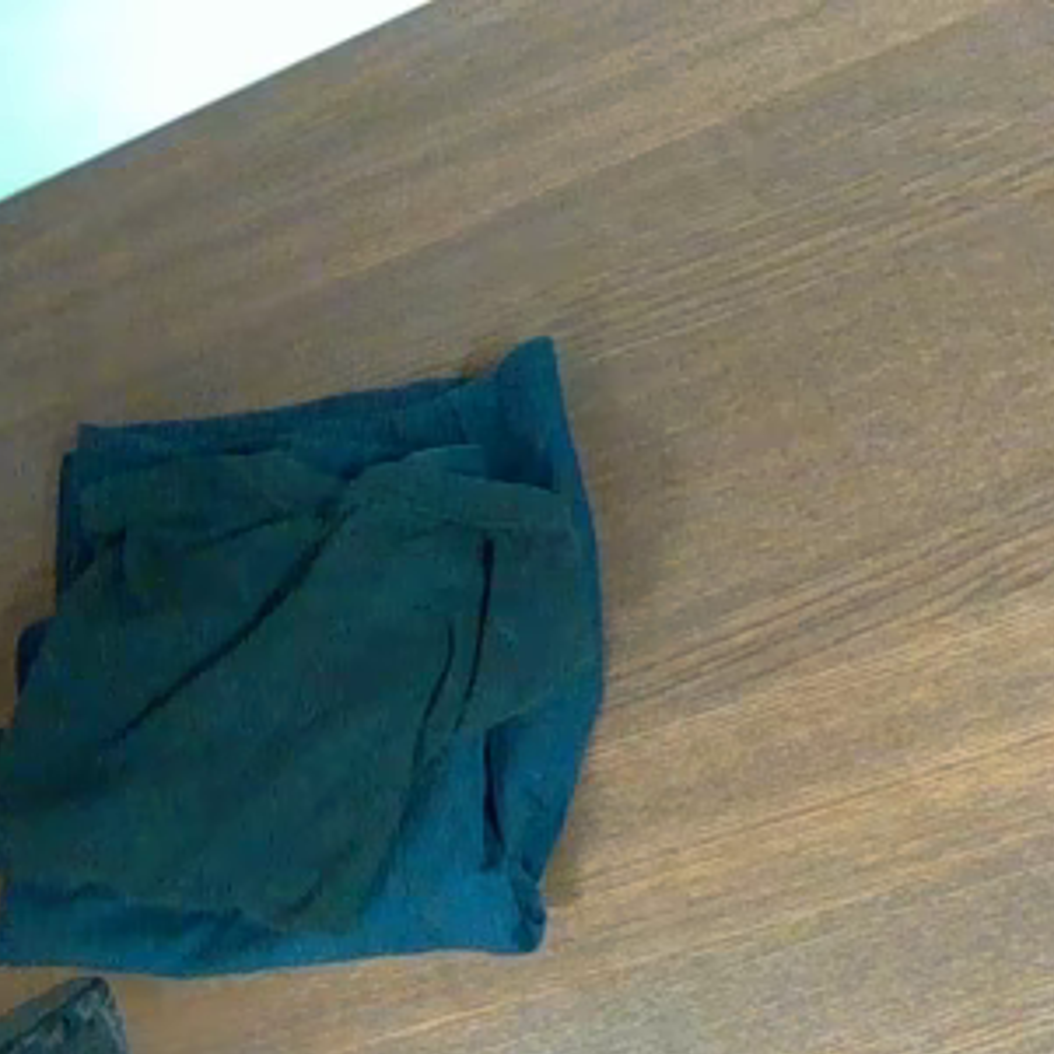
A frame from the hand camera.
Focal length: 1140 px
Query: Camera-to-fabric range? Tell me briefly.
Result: It's roughly 44 centimeters from the lens.
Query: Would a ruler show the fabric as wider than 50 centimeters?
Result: no
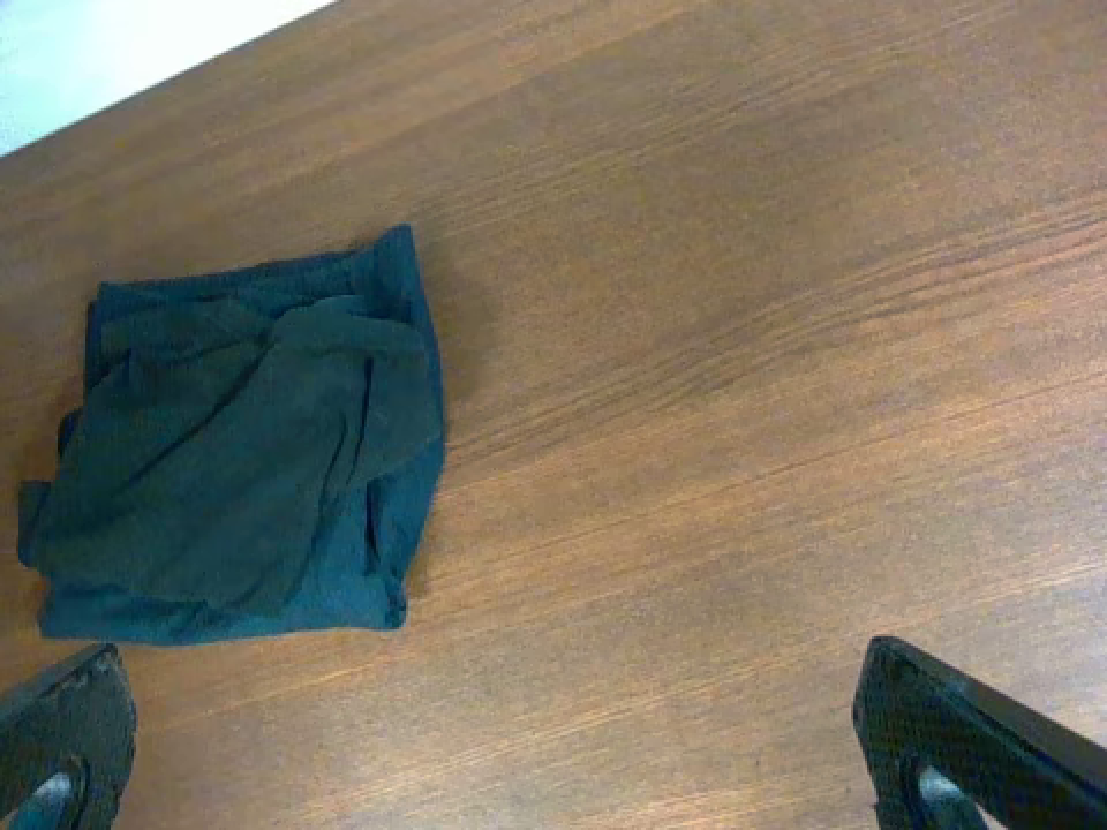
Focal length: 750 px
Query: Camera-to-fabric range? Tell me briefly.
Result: It's roughly 45 centimeters from the lens.
